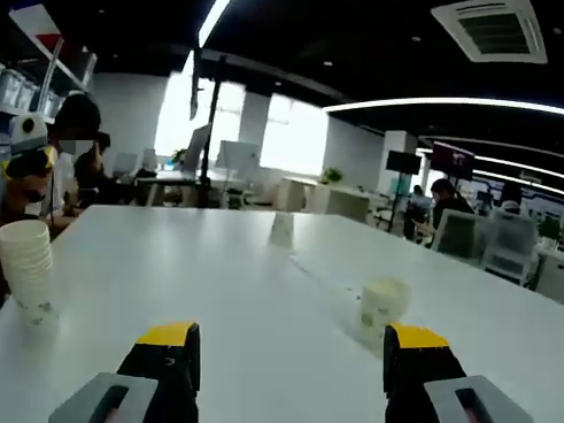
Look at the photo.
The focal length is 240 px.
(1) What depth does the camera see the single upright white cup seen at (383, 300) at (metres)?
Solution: 0.26 metres
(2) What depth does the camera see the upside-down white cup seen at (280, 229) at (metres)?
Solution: 0.65 metres
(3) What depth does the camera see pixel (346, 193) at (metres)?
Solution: 4.04 metres
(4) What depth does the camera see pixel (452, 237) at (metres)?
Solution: 1.34 metres
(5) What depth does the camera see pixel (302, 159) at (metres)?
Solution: 6.01 metres
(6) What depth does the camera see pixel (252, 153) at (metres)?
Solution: 5.30 metres
